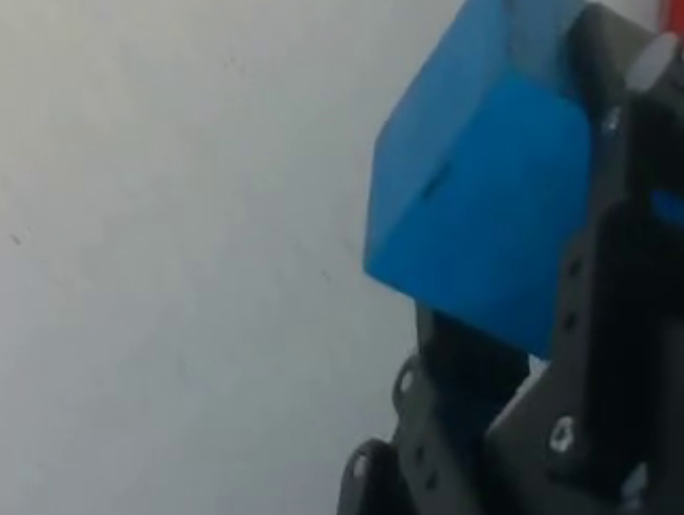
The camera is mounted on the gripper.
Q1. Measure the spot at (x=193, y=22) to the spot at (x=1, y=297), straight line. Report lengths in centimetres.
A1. About 16 centimetres.

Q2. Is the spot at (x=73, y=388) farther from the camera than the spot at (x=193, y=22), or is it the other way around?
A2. The spot at (x=73, y=388).

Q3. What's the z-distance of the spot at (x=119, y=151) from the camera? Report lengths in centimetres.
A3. About 49 centimetres.

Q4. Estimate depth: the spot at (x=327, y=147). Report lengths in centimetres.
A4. About 47 centimetres.

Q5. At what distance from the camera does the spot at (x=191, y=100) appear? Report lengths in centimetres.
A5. About 47 centimetres.

